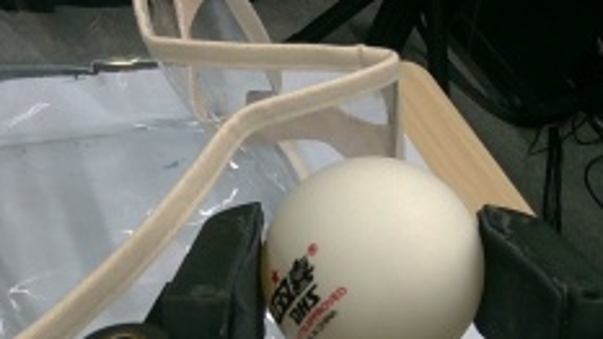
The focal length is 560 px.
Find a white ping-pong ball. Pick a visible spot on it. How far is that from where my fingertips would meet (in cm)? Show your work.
Where the fingertips would meet: pixel (369, 249), depth ≈ 11.2 cm
White ping-pong ball: pixel (373, 247), depth ≈ 8.3 cm
Ahead = object depth − fingertip depth = 8.3 − 11.2 = -2.9 cm
Right of the fingertips ≈ -0.2 cm
Down from the fingertips ≈ -0.2 cm
Total distance = √(ahead² + right² + down²) = √((-2.9)² + (-0.2)² + (-0.2)²) = 2.9 cm
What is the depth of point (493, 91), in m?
1.645
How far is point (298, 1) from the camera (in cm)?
161.6
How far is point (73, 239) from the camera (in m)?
0.339
